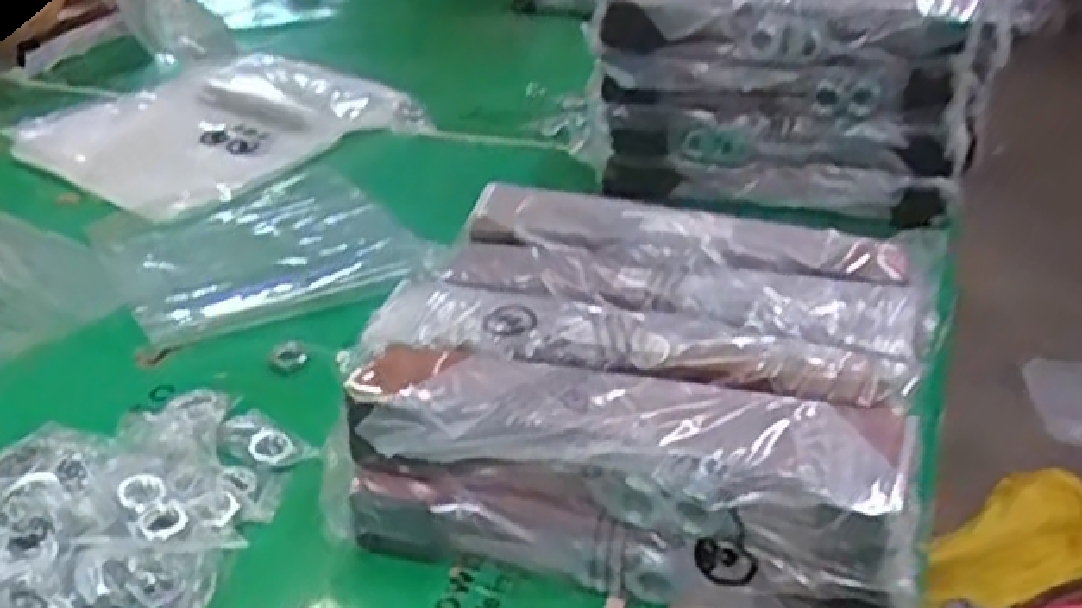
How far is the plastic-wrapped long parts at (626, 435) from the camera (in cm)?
62.3
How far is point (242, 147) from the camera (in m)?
1.204
